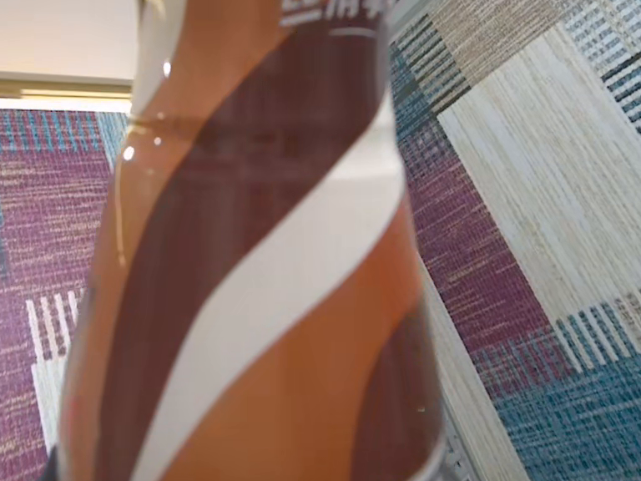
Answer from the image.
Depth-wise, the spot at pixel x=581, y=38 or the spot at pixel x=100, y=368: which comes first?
The spot at pixel x=100, y=368.
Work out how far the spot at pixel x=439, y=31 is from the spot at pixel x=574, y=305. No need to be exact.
Approximately 38 cm.
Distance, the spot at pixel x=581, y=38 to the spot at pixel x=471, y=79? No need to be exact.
Approximately 14 cm.
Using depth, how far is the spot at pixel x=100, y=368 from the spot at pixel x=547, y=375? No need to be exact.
Approximately 81 cm.
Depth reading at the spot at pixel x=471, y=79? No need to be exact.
Approximately 79 cm.
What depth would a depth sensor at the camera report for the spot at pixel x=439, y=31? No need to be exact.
Approximately 81 cm.
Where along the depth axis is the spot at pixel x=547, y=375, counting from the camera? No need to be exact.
Approximately 80 cm.
